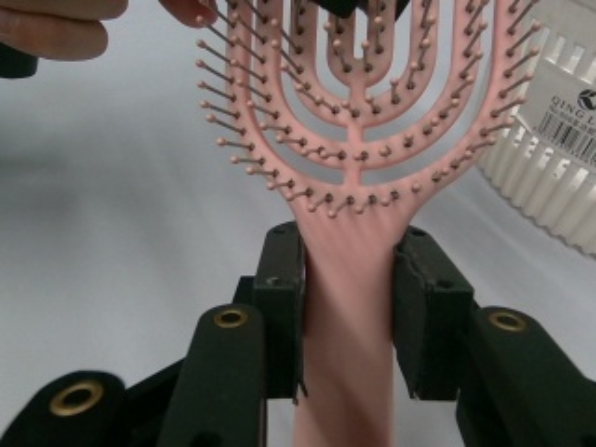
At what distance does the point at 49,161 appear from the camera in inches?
9.42

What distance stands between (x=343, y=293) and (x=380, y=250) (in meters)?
0.012

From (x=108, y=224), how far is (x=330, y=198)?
0.530 feet

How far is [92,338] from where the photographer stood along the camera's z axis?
0.167m

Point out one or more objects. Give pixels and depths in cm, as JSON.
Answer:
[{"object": "barcode label", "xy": [595, 120], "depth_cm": 14.4}, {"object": "pink handle", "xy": [349, 280], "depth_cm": 8.3}]

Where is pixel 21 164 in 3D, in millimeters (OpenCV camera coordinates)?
(-162, -34, 238)

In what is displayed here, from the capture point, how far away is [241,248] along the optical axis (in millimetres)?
193

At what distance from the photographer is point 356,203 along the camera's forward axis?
0.267 ft

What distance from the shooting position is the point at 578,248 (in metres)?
0.185

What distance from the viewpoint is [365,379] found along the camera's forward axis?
0.082 meters

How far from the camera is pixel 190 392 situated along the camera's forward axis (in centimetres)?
5.2

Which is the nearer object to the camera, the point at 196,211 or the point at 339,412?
the point at 339,412

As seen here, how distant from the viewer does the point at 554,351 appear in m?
0.059

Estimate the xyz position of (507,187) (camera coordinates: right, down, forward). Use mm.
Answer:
(104, -18, 197)

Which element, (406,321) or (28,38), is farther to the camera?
(28,38)

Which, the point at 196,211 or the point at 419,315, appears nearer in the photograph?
the point at 419,315

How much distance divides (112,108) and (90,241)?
0.113 m

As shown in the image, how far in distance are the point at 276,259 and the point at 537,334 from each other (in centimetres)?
4.7
